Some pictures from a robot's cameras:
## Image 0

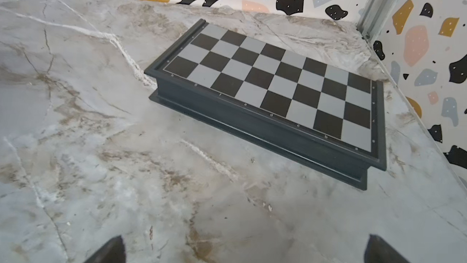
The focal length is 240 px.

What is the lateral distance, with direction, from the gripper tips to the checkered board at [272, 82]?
right by 3.2 centimetres

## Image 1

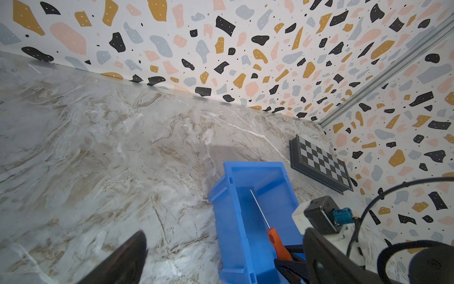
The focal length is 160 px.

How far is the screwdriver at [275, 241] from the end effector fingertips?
21.5 centimetres

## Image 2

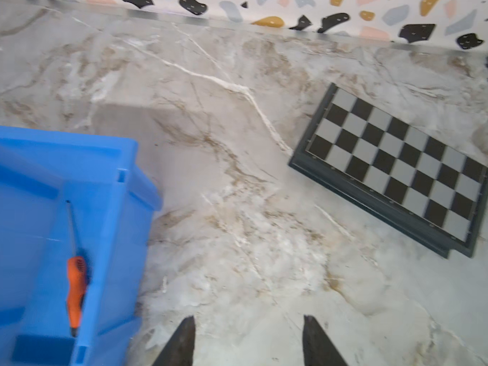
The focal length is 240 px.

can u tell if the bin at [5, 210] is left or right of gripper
left

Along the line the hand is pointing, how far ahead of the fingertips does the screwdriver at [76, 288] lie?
14.0 centimetres

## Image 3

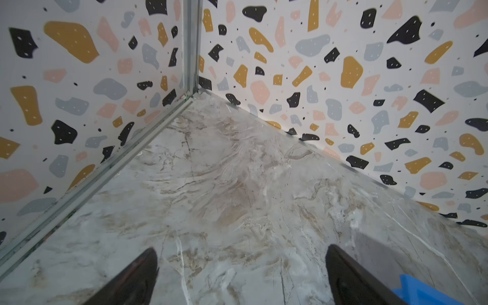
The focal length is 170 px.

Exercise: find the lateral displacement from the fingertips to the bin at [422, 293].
right by 22.8 centimetres

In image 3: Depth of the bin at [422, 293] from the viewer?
21.1 centimetres

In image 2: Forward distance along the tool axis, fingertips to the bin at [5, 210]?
15.5 centimetres

